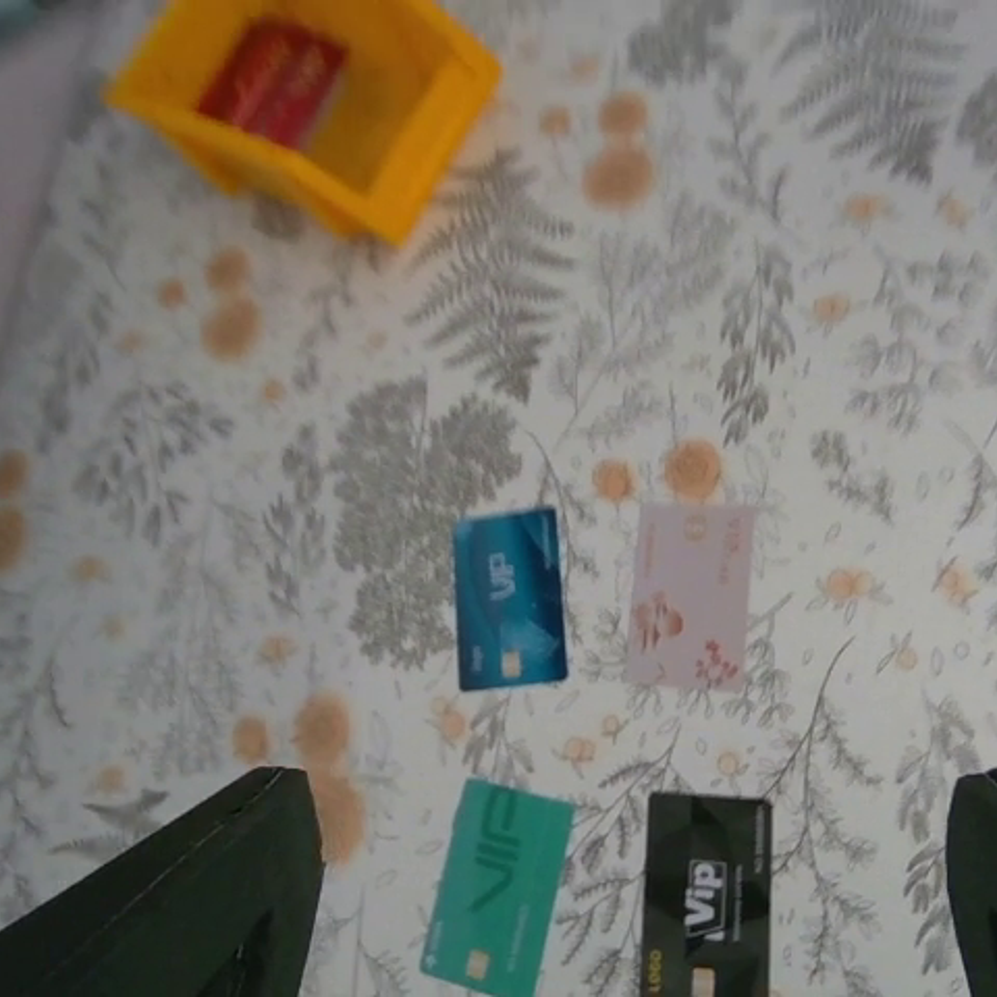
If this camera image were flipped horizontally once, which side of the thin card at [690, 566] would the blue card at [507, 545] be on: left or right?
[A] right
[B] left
A
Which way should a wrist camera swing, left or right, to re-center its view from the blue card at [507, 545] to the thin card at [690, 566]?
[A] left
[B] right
B
